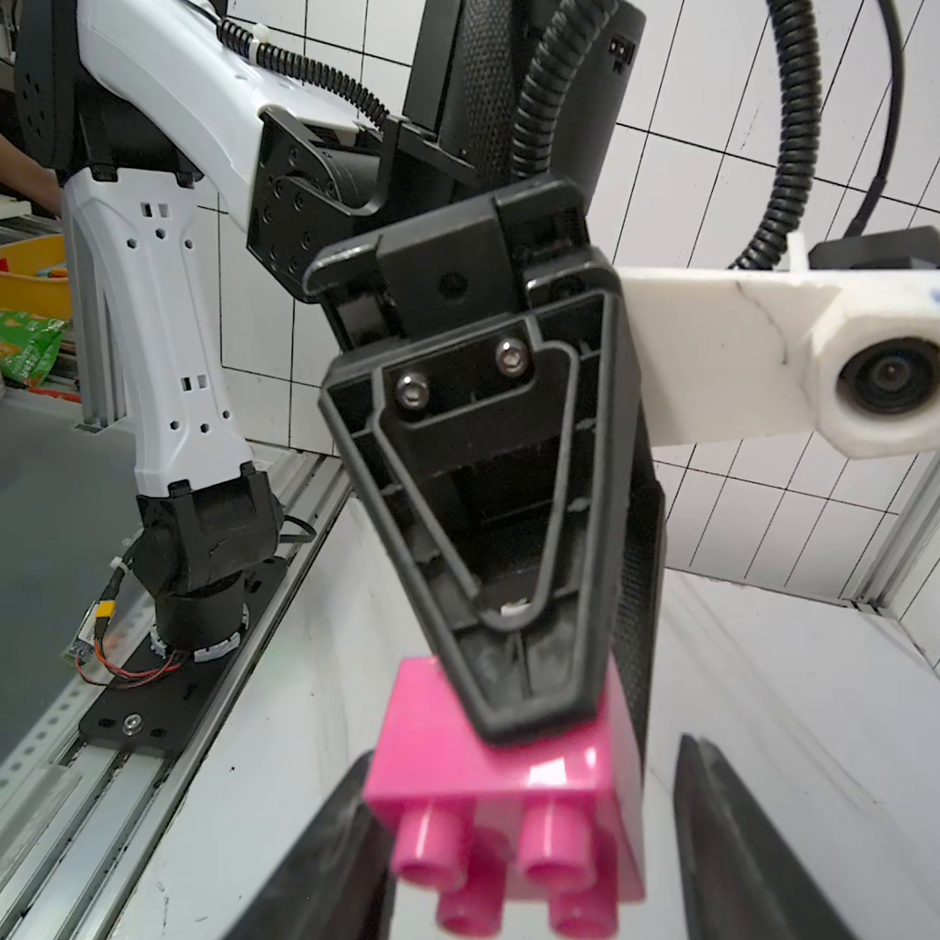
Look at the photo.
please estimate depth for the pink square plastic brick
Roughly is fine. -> 8 cm.
